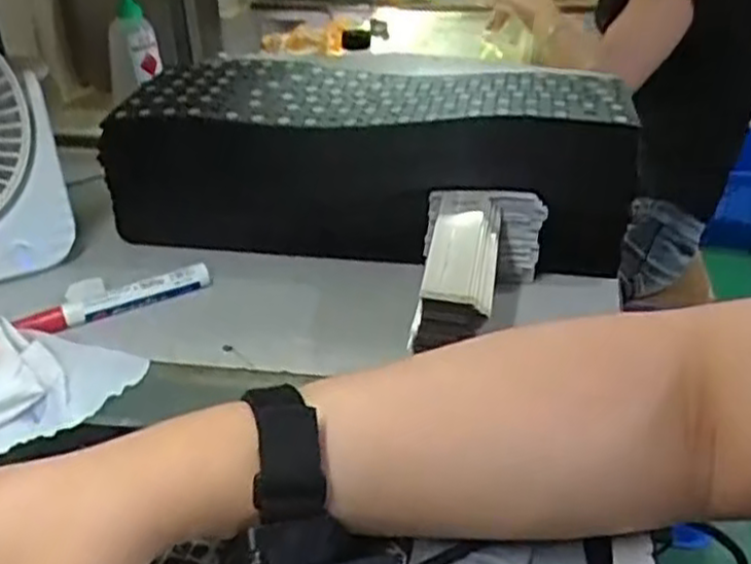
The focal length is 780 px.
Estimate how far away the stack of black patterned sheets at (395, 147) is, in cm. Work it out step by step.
Edge pixels: (98, 144), (634, 181)
Actual size: about 40.3 cm
Apparent size = sqrt((634 - 98)^2 + (181 - 144)^2) = 537 px
Distance = focal length * actual size / apparent size = 780 * 40.3 / 537 = 58.5 cm
